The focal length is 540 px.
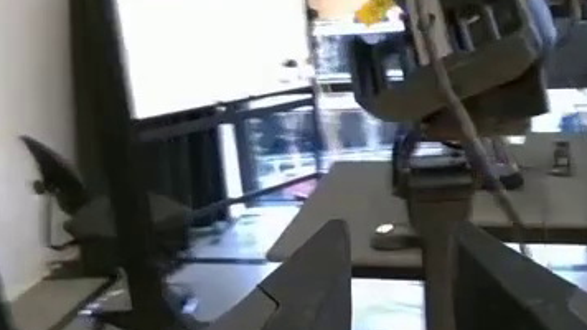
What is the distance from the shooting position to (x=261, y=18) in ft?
9.65

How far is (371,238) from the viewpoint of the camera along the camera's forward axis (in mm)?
1014

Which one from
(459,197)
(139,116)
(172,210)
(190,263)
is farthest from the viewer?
(190,263)

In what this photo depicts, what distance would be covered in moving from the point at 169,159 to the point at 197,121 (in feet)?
0.82

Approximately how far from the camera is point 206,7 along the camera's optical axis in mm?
2746

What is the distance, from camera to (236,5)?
2.84 meters

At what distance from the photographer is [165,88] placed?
2.72 m

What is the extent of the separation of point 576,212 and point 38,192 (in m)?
1.78

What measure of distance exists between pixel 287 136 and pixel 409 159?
291.4cm

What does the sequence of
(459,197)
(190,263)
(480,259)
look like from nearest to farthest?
1. (480,259)
2. (459,197)
3. (190,263)

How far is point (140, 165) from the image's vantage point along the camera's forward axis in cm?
65.1

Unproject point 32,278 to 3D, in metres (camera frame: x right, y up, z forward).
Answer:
(-1.355, -0.589, 2.953)

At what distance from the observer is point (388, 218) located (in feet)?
3.57

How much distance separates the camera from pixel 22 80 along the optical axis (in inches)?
109.40

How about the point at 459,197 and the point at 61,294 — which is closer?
the point at 459,197

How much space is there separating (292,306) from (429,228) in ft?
1.72

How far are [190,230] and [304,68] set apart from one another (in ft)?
3.83

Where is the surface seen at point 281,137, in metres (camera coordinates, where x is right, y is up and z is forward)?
(-0.068, 0.177, 3.459)

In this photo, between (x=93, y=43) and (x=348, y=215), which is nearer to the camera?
(x=93, y=43)

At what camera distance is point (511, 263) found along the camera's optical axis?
81 mm

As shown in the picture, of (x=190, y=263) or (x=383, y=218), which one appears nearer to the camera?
(x=383, y=218)

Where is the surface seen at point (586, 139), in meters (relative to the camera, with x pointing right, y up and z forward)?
(0.708, 0.061, 1.215)
